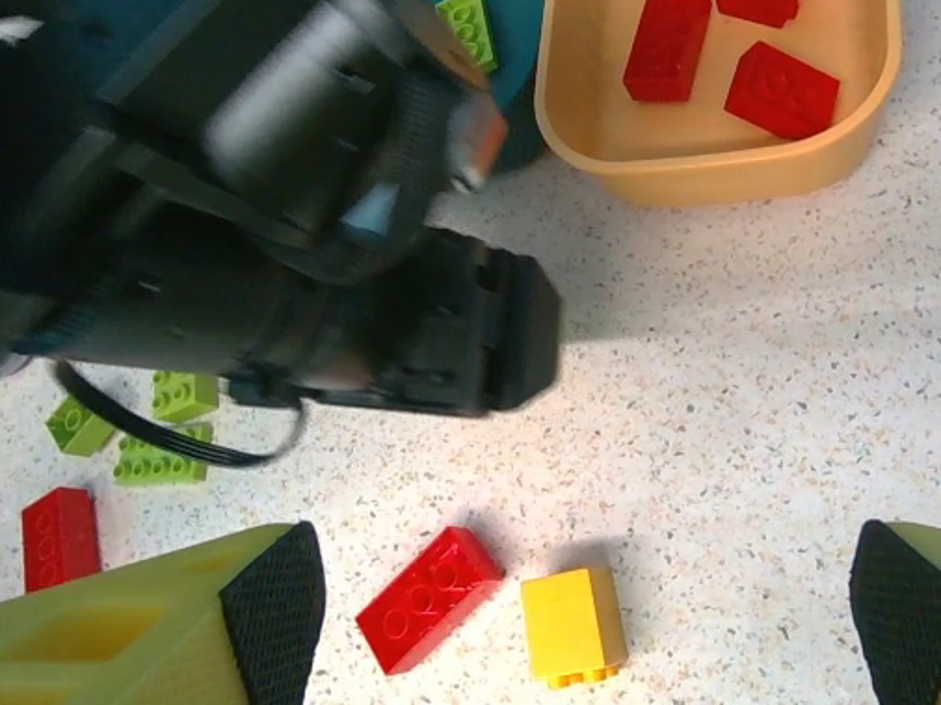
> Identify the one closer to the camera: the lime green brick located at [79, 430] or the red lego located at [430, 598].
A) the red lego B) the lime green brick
A) the red lego
